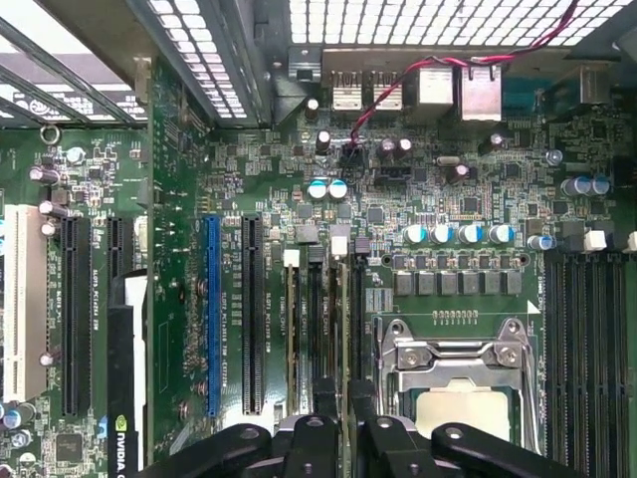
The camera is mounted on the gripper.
How far off is the socket @ (458, 399) from whoever took this picture?
Answer: 0.180 m
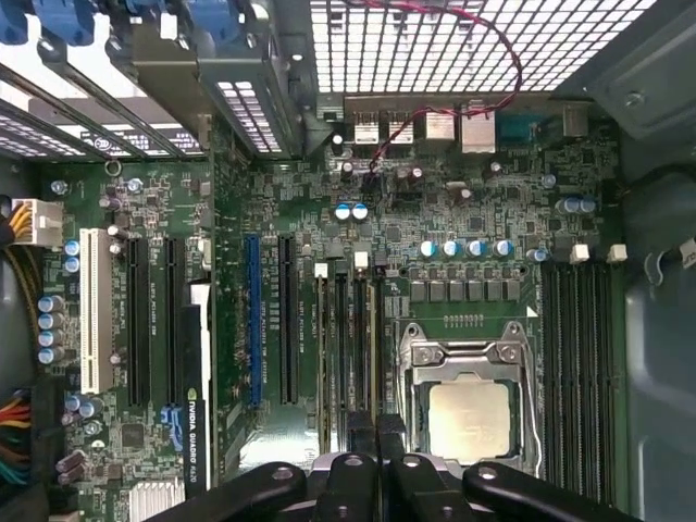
How far off is the socket @ (470, 419) from whoever took this picture?
Answer: 0.229 m
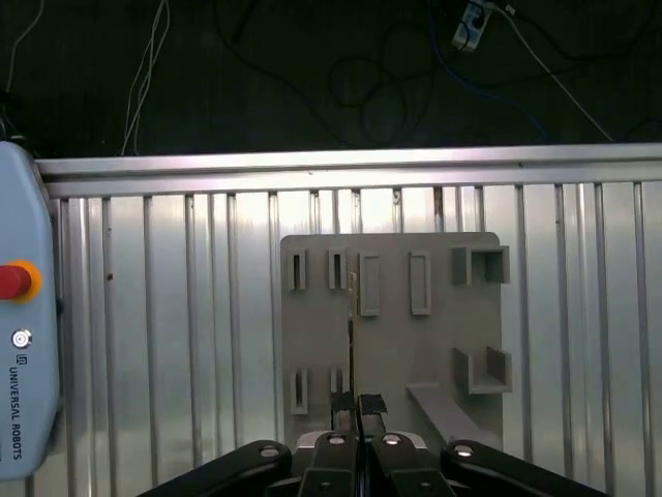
How far off is the grey holder plate @ (388, 312) from whoever took this picture?
Answer: 0.385 m
